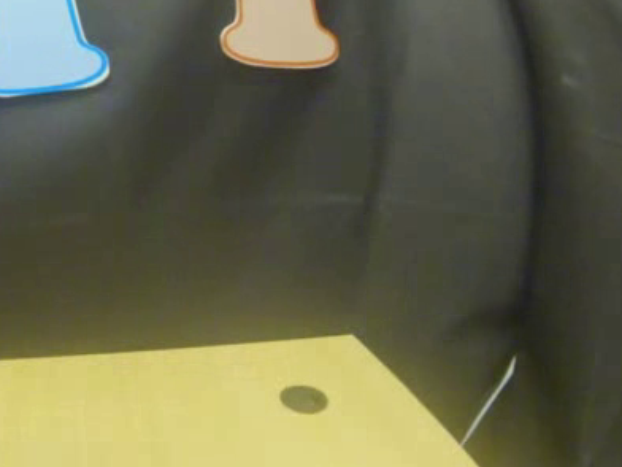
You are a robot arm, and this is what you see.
Give me the range from the camera to point (x=111, y=59). (Unit: millimetres) Return JSON.
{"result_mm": 532}

Please tell me the depth of point (x=95, y=204) as seen from the camera. (Unit: millimetres) Return JSON.
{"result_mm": 570}

Which is nearer in depth, point (x=305, y=83) or point (x=56, y=13)? Return JSON.
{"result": "point (x=56, y=13)"}

Are the camera and point (x=94, y=167) separated by more than 1100 millimeters? Return JSON.
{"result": false}

What's the depth of point (x=459, y=359) in this frame in millimetres? Return JSON.
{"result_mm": 817}

How much distance separates the camera from point (x=405, y=88) in millimetres? Return JSON.
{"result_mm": 676}

